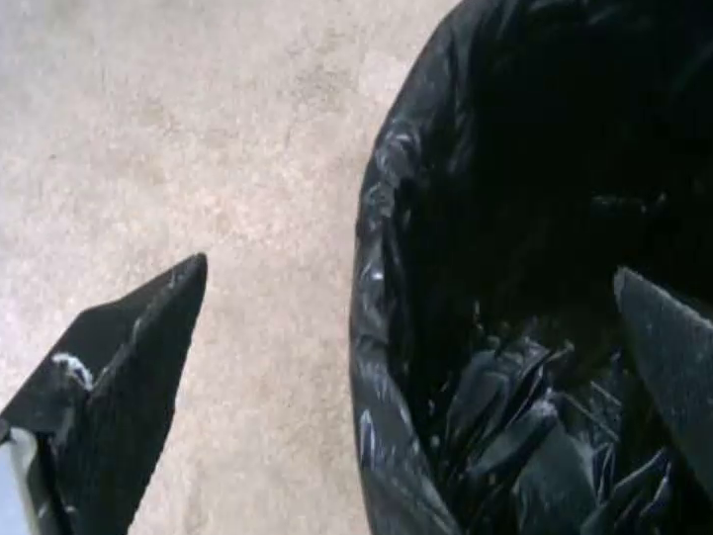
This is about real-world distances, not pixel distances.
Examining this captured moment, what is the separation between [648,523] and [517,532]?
8.7 cm

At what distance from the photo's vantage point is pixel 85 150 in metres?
0.454

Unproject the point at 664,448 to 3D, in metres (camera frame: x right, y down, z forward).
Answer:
(0.213, 0.094, 0.335)

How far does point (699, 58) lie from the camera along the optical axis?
7.49 inches

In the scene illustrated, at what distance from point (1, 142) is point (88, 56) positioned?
0.104 m

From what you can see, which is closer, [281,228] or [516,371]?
[516,371]

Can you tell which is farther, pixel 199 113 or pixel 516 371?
pixel 199 113

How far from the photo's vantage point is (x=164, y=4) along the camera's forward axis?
1.675ft

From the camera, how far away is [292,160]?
0.441 m

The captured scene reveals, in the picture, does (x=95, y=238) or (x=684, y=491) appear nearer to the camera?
(x=684, y=491)

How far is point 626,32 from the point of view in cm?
18.7

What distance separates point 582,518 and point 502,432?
66 mm

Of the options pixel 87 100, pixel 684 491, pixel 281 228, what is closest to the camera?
pixel 684 491

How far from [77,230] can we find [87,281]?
41mm

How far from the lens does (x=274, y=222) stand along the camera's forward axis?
421 millimetres

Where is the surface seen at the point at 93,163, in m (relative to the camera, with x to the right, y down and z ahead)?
(-0.246, -0.073, 0.448)

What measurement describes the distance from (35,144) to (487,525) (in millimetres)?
471

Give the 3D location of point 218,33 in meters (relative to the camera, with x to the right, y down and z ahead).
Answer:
(-0.142, -0.180, 0.493)

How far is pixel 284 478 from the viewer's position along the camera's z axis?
35.2 cm

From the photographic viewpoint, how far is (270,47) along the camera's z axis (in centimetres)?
48.4

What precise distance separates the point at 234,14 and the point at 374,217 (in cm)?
42.6

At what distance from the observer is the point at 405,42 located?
479 mm

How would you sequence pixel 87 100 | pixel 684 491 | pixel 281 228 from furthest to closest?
pixel 87 100 > pixel 281 228 > pixel 684 491
